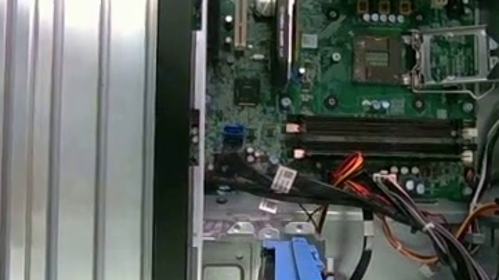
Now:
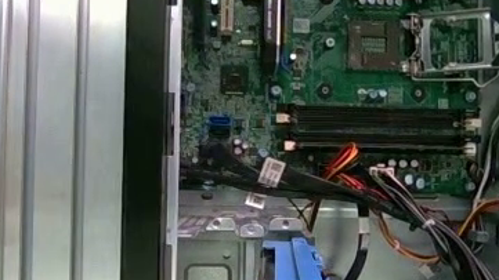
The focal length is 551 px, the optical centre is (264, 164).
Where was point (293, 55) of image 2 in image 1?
[302, 69]
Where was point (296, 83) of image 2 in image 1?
[305, 95]
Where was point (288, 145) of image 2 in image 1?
[297, 153]
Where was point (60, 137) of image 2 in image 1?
[83, 145]
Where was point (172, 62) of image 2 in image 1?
[197, 82]
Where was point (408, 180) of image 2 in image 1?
[409, 185]
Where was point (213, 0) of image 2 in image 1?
[227, 18]
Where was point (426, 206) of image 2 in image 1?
[426, 210]
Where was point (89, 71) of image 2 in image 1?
[110, 83]
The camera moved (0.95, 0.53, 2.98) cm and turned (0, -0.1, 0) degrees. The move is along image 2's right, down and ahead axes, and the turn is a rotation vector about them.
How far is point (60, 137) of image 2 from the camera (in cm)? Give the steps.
Same point in image 1: (83, 145)
Lens distortion: small
Without the rotation = (83, 145) rotated by (0, 0.1, 0) degrees = (84, 145)
Shift in x = 84 - 60 = 24 px
Pixels from centre = 84 - 264 = -180 px
Depth = (focal length * move right - pixels from centre * move ahead) / shift = (551 * 0.95 - (-180) * 2.98) / 24 = (523.45 - (-536.4)) / 24 = 1059.85 / 24 = 44.2 cm
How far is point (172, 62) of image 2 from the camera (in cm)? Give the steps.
Same point in image 1: (197, 82)
Lens distortion: small
Without the rotation = (197, 82) rotated by (0, 0.1, 0) degrees = (198, 82)
Shift in x = 198 - 172 = 26 px
Pixels from centre = 198 - 264 = -66 px
Depth = (focal length * move right - pixels from centre * move ahead) / shift = (551 * 0.95 - (-66) * 2.98) / 26 = (523.45 - (-196.68)) / 26 = 720.13 / 26 = 27.7 cm
